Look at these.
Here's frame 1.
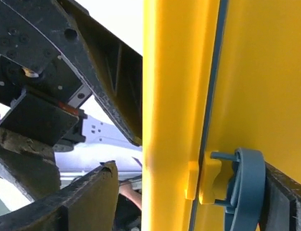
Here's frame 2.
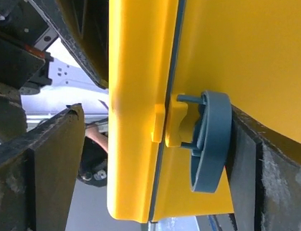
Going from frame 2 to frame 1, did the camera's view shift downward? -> no
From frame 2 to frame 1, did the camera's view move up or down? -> up
